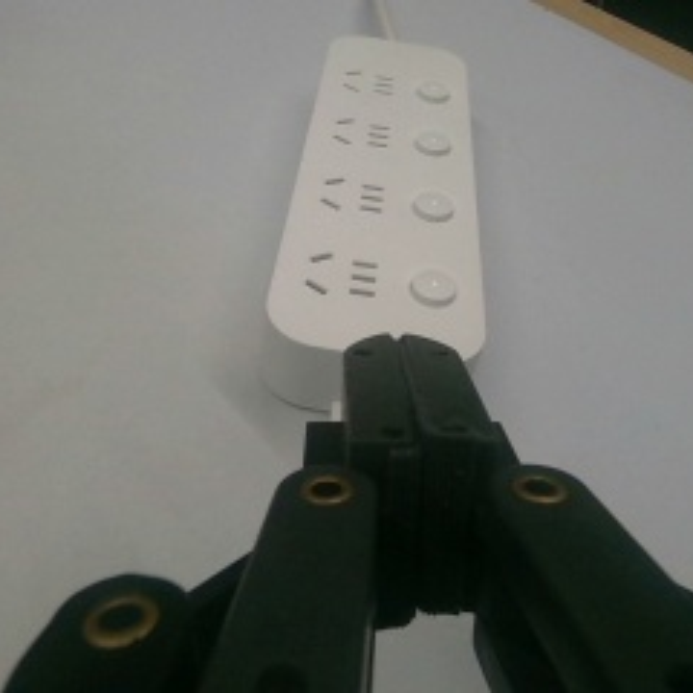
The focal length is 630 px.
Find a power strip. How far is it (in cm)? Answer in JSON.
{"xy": [373, 215], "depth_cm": 21.5}
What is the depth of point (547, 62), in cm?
37.6
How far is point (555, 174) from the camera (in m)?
0.307
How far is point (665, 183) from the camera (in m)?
0.312
